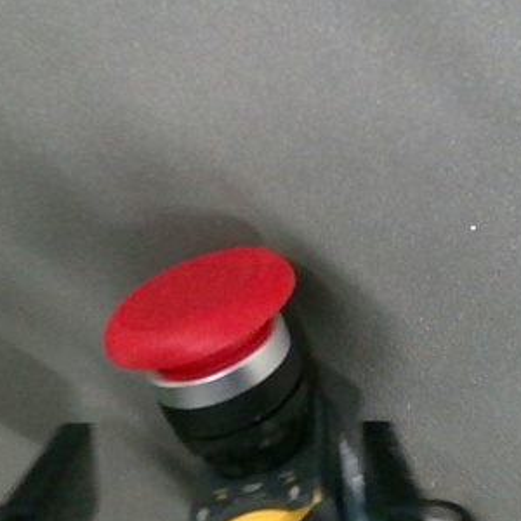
the red-capped button at (205, 311) how wide
Answer:
1.4 inches.
What's the camera's distance to the red-capped button at (205, 311)?
Answer:
4.7 inches.
